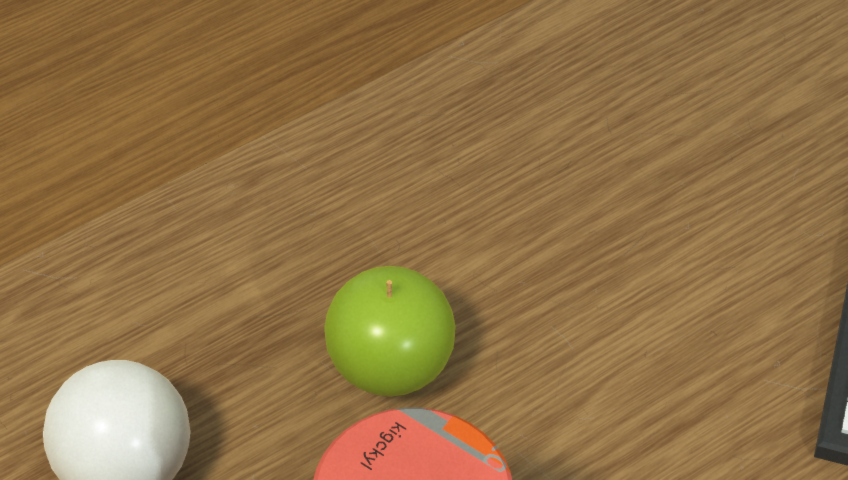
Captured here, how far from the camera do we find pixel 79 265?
0.927 m

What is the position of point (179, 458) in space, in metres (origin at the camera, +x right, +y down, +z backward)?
(-0.111, 0.100, -0.816)

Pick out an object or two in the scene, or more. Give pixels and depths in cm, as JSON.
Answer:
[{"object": "ball", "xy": [116, 425], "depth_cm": 79.3}]

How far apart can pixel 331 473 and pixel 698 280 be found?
288 mm

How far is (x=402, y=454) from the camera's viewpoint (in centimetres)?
71.4

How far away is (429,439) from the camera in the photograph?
71.8 cm

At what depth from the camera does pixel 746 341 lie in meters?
0.900

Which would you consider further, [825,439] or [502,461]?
[825,439]

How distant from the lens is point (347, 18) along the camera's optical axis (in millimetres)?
2086

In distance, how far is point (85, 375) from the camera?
0.810 meters

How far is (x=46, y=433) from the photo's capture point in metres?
0.809

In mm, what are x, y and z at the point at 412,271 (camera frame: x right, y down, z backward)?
(-6, 15, -863)

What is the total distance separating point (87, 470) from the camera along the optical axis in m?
0.796

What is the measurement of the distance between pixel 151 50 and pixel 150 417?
130.1 centimetres

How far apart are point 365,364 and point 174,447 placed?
98 millimetres

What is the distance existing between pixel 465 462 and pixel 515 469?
0.145 m

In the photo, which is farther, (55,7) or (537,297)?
(55,7)

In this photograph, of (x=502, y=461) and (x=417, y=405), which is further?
(x=417, y=405)
